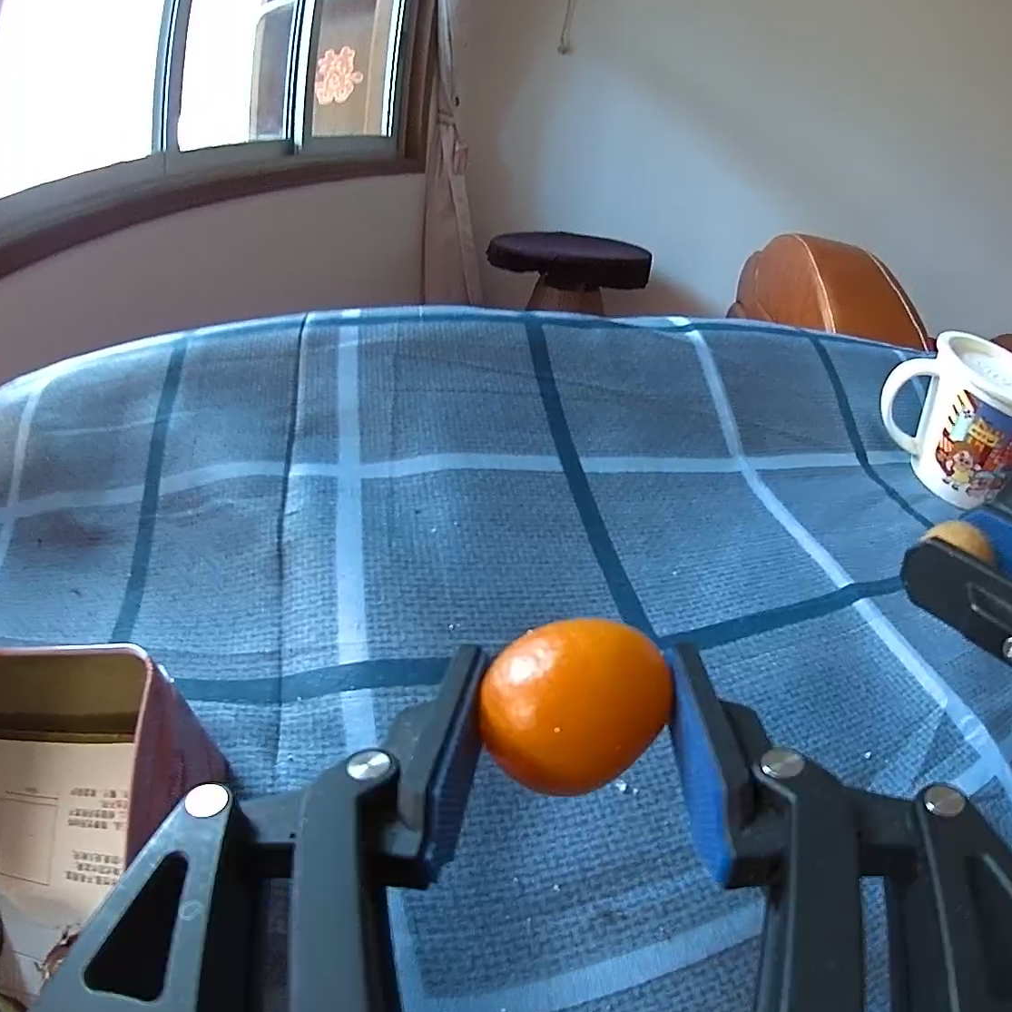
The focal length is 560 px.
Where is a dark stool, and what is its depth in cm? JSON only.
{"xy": [574, 263], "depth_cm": 175.6}
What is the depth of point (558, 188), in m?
2.06
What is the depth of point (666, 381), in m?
0.31
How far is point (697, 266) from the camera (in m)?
2.14
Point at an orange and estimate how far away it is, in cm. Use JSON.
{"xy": [574, 702], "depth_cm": 9.4}
